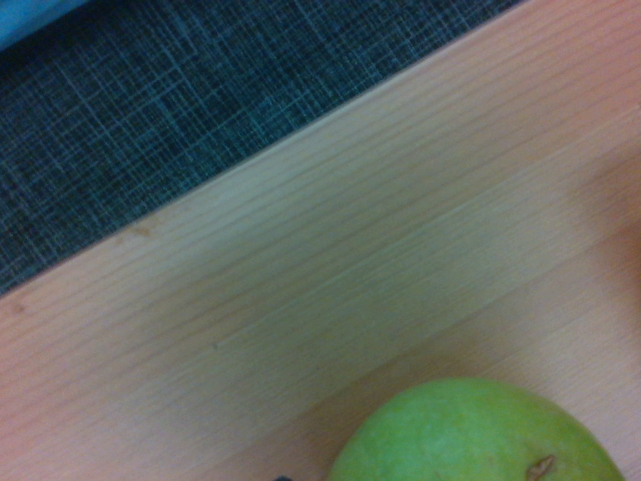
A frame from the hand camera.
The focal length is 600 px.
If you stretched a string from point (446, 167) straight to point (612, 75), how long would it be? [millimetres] 43 mm
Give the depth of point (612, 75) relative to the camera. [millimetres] Point (612, 75) sits about 136 mm away.
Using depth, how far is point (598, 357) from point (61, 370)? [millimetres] ~119 mm
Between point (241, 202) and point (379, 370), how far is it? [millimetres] About 48 mm apart.
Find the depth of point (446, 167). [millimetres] It's roughly 132 mm from the lens.
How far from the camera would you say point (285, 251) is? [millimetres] Close to 130 mm.
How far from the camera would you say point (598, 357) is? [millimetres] Around 139 mm.
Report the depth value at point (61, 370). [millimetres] Somewhere near 131 mm.
